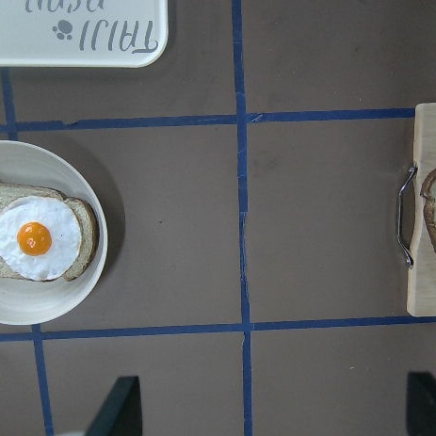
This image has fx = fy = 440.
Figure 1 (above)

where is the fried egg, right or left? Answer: left
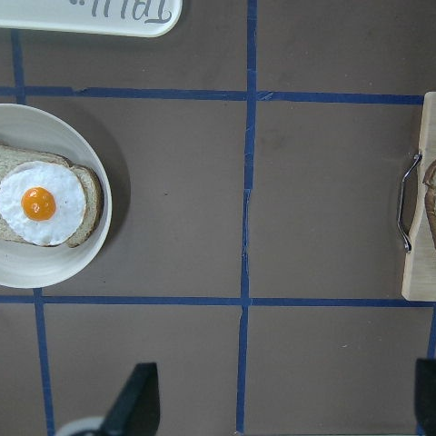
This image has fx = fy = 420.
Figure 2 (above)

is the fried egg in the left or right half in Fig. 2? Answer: left
